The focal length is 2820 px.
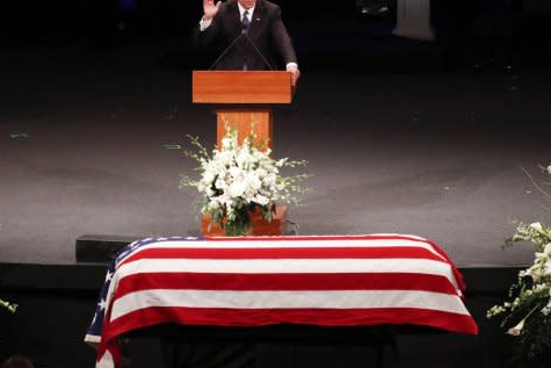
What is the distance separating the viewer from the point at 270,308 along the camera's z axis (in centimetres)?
1228

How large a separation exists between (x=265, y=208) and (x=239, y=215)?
1.07 ft

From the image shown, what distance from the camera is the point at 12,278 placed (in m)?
14.5

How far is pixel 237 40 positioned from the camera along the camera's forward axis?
1662cm

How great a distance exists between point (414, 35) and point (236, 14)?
1643cm

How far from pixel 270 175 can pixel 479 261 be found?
4.13 feet

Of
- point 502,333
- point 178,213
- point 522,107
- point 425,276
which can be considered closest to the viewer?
point 425,276

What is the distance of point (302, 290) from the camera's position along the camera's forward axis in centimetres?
1226

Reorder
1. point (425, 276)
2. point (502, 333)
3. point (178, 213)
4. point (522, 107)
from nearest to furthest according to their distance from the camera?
1. point (425, 276)
2. point (502, 333)
3. point (178, 213)
4. point (522, 107)

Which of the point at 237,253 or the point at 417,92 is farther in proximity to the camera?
the point at 417,92

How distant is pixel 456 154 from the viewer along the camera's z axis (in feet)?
68.0

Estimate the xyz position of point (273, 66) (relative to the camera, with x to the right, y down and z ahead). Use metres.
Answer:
(-0.01, -0.70, 16.75)

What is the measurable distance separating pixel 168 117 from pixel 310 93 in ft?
10.8

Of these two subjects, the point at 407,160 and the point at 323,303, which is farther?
the point at 407,160

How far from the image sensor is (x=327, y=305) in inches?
483

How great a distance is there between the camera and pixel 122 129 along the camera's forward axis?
23201 mm

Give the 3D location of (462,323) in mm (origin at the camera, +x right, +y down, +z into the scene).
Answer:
(806, 600, 12168)

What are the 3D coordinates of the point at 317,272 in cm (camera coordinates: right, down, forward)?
(18, 38, 1226)

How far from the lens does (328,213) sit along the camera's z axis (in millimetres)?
17189

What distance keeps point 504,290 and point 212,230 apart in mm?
1688

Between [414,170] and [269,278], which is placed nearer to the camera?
[269,278]

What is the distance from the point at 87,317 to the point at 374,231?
2.19 metres

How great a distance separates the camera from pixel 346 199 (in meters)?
17.9
